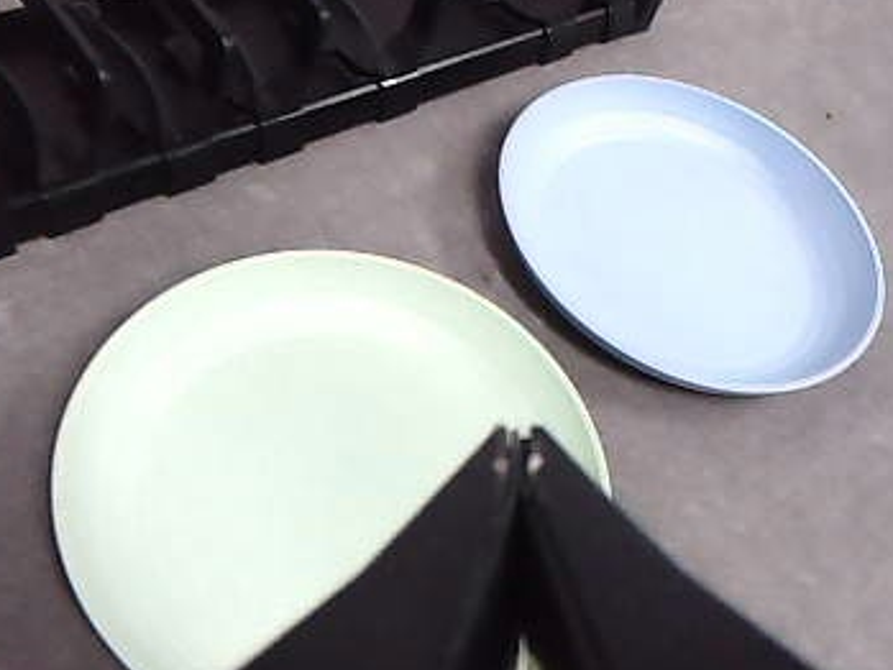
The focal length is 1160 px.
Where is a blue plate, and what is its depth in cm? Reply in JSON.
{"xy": [679, 223], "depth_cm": 58.7}
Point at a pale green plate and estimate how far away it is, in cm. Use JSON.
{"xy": [269, 420], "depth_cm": 44.7}
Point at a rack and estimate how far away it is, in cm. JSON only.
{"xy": [75, 103], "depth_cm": 48.9}
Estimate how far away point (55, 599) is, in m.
0.386
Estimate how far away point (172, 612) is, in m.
0.388
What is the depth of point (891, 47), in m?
0.761
